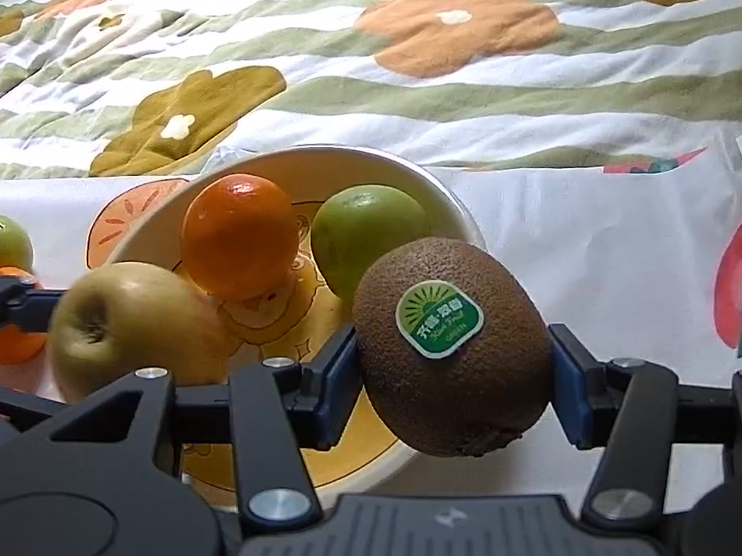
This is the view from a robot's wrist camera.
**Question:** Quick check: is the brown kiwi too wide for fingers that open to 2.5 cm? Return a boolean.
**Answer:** true

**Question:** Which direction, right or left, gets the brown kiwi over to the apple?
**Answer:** left

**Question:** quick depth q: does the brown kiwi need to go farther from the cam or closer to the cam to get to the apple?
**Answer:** farther

